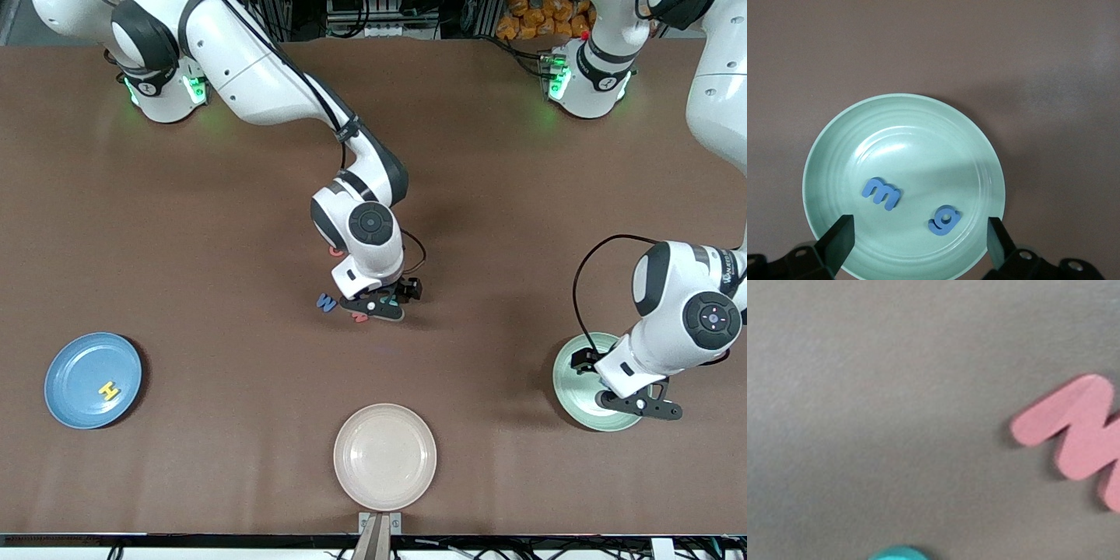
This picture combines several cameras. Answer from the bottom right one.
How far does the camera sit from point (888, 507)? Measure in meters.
about 0.143 m
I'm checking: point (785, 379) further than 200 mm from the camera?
no
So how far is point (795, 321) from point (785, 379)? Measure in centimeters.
about 1.5 cm
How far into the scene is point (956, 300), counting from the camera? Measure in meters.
about 0.136 m
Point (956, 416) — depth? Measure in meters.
about 0.139 m
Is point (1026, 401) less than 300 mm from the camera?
yes
